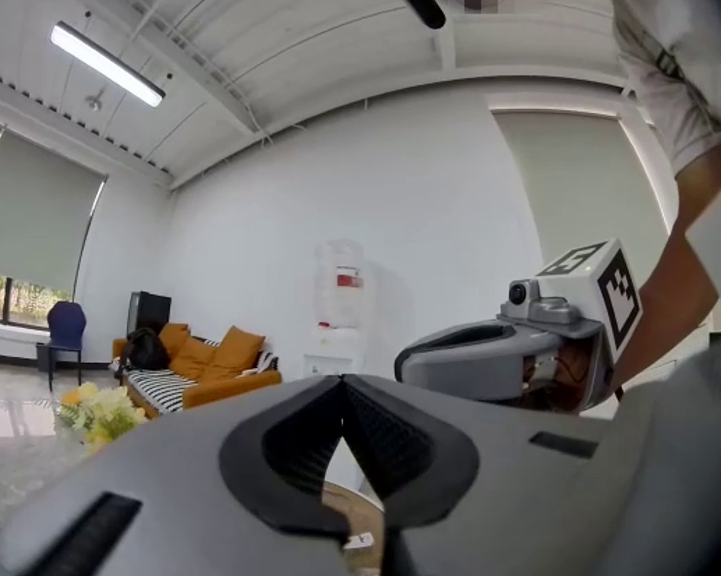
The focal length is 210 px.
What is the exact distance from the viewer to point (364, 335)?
1.190 meters

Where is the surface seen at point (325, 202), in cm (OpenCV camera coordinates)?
(-25.9, -64.7, 149.8)

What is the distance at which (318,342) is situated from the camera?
0.988 meters

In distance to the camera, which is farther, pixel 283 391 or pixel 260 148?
pixel 260 148

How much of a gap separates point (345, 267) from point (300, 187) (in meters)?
1.009

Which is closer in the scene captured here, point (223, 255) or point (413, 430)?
point (413, 430)

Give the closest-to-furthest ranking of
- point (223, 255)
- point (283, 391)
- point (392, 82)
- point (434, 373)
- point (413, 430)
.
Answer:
1. point (413, 430)
2. point (283, 391)
3. point (434, 373)
4. point (392, 82)
5. point (223, 255)

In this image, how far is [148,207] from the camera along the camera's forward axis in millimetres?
2134

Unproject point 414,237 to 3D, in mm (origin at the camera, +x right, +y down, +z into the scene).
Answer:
(336, -303, 1253)

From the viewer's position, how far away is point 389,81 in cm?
131.0

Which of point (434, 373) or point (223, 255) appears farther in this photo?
point (223, 255)

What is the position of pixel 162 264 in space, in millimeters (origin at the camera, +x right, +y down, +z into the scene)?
(-2837, -285, 2273)

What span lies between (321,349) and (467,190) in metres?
1.272

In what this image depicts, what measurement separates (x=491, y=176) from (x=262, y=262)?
5.885ft

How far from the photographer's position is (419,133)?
1.346 m

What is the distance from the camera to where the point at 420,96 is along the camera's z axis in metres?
1.387

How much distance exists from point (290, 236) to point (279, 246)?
0.124 metres

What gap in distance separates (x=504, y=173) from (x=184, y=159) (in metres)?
3.767

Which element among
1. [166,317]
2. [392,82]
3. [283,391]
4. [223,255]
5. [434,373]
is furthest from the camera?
[166,317]

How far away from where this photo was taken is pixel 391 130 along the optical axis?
1.422 metres

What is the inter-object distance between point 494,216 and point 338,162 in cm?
122.3

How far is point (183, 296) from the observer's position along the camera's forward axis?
1960 millimetres

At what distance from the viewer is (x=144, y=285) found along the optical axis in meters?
2.162
